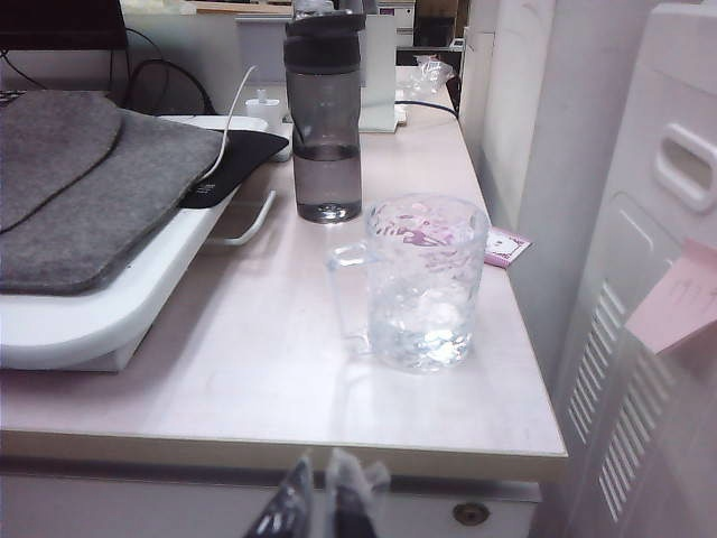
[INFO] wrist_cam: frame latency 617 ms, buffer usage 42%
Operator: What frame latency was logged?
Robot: 617 ms
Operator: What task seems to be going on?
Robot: Reaching toward a clear mug
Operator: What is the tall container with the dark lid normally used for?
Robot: Carrying drinking water
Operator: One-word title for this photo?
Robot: Desk
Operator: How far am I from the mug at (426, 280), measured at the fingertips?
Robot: 21.0 cm
